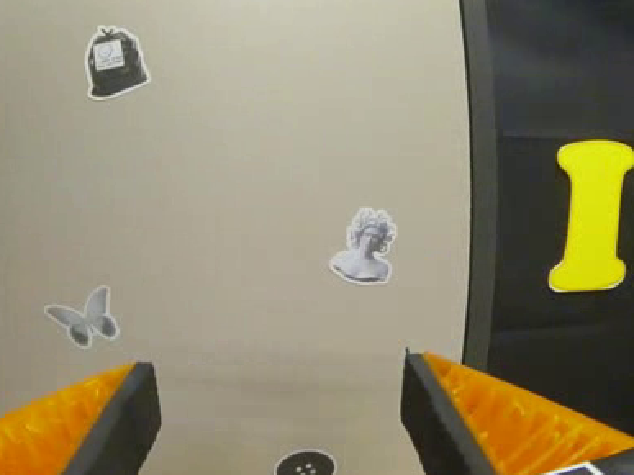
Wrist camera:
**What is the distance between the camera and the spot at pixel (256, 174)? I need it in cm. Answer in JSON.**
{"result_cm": 32.2}

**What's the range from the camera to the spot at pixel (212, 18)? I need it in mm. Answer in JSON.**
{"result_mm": 310}

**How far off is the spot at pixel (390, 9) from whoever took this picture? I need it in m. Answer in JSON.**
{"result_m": 0.304}

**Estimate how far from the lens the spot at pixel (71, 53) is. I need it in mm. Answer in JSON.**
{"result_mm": 320}

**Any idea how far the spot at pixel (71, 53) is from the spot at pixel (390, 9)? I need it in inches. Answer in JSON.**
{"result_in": 8.9}

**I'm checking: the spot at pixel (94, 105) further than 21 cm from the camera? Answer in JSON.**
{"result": true}

